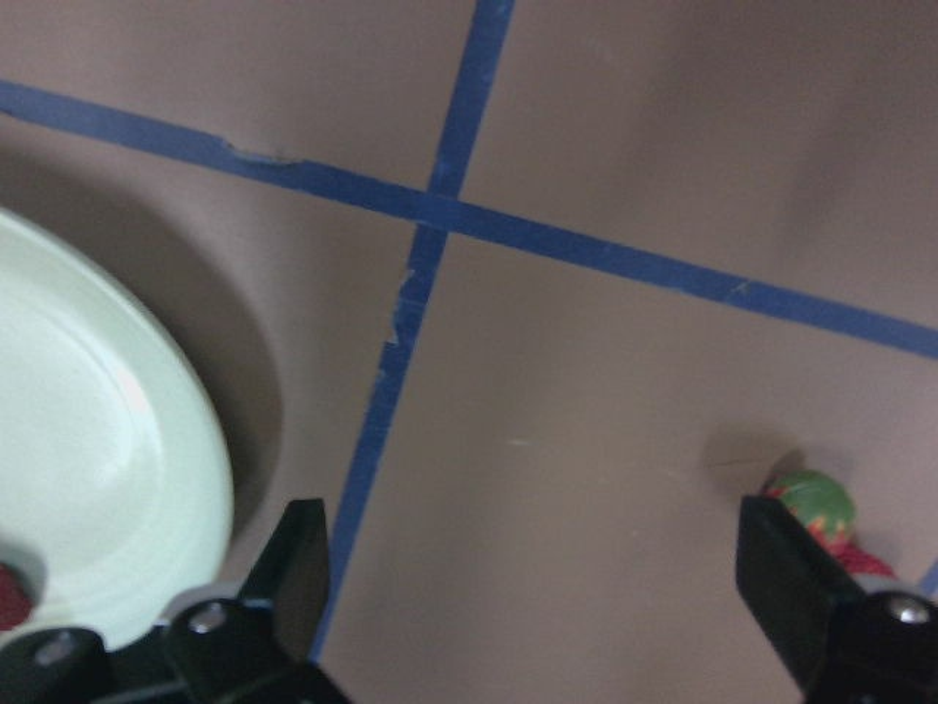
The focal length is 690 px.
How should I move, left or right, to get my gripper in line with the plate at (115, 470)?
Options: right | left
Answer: left
